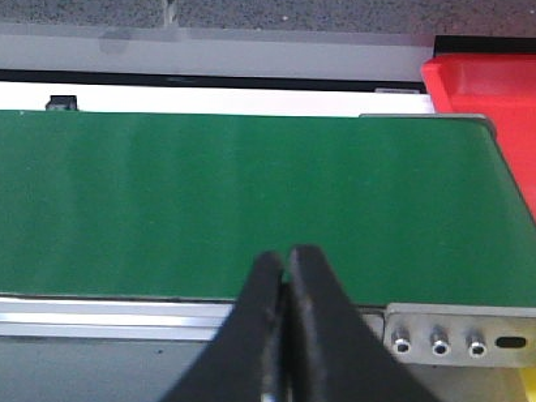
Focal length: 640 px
**Question:** To close the horizontal gap between the green conveyor belt at pixel <74, 204> and the gripper by moving only the green conveyor belt at pixel <74, 204>, should it be shifted left or right?
**Answer:** Right

**Question:** If the right side of the image is trimmed away right up to the gripper, is the green conveyor belt at pixel <74, 204> removed?
**Answer:** No

